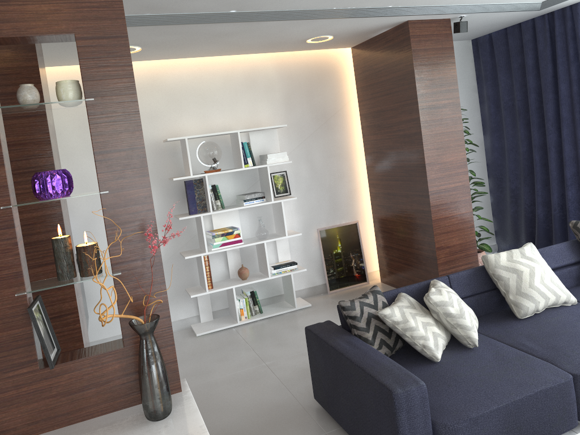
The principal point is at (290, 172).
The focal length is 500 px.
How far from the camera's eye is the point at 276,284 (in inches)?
203

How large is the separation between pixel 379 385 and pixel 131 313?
1179 millimetres

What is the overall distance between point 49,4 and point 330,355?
7.14 ft

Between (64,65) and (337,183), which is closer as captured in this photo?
(64,65)

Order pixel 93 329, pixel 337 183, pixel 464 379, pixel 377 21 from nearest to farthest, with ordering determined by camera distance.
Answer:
1. pixel 464 379
2. pixel 377 21
3. pixel 93 329
4. pixel 337 183

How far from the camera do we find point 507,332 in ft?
10.0

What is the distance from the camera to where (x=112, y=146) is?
5.84 ft

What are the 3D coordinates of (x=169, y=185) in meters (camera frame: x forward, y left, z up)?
(4.76, 1.14, -0.12)

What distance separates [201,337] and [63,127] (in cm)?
224

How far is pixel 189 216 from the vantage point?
4530mm

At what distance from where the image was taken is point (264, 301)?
510 centimetres

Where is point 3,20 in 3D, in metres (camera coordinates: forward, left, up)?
(1.65, 0.95, 0.50)

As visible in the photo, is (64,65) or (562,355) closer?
(562,355)

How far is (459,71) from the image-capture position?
583 cm

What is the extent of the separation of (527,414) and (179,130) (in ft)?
11.9

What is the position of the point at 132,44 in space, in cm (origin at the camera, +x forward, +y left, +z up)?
(388, 122, 100)

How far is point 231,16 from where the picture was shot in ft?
11.3

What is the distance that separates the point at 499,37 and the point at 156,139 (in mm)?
3831

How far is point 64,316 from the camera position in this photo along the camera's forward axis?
2.86 m

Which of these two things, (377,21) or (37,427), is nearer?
(37,427)

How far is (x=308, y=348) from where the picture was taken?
307 centimetres

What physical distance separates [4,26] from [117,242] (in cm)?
81

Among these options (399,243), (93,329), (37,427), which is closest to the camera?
(37,427)
